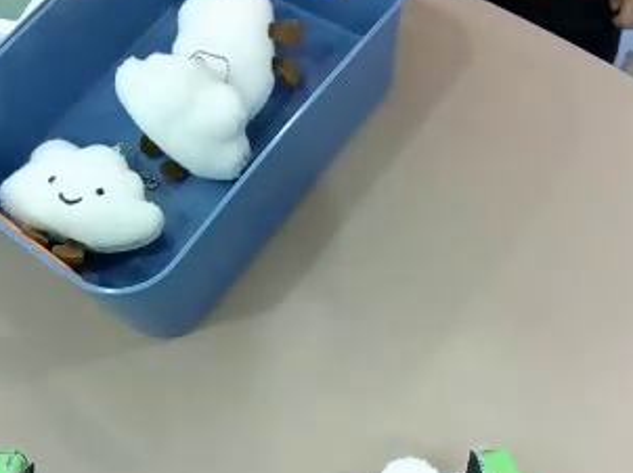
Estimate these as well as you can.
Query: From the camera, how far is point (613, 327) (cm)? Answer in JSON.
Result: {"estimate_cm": 44.1}
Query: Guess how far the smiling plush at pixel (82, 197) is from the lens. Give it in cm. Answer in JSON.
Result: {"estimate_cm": 44.2}
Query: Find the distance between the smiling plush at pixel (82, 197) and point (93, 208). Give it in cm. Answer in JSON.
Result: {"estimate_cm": 1.0}
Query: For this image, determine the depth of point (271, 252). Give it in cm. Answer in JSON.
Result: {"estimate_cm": 48.0}
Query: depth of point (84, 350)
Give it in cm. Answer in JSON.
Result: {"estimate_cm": 46.0}
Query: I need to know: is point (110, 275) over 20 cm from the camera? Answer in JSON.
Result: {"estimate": true}
